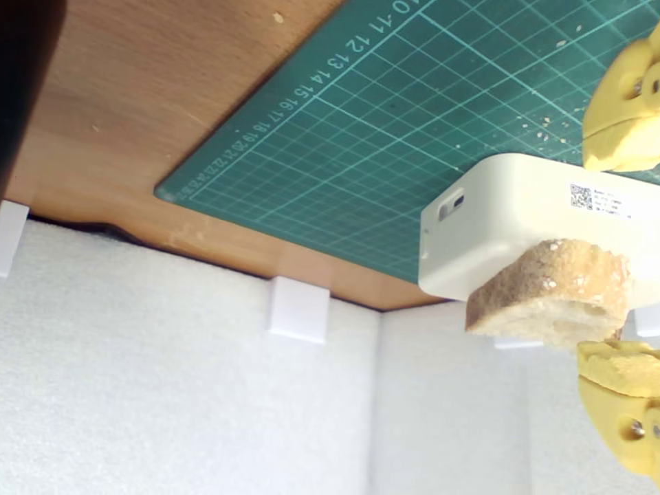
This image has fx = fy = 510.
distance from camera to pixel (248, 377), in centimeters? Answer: approximately 52.6 centimeters
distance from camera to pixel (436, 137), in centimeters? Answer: approximately 28.5 centimeters
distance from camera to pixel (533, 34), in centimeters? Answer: approximately 21.1 centimeters
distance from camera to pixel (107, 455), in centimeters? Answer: approximately 43.7 centimeters
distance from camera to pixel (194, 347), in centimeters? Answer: approximately 50.3 centimeters
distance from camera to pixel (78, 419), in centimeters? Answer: approximately 43.1 centimeters
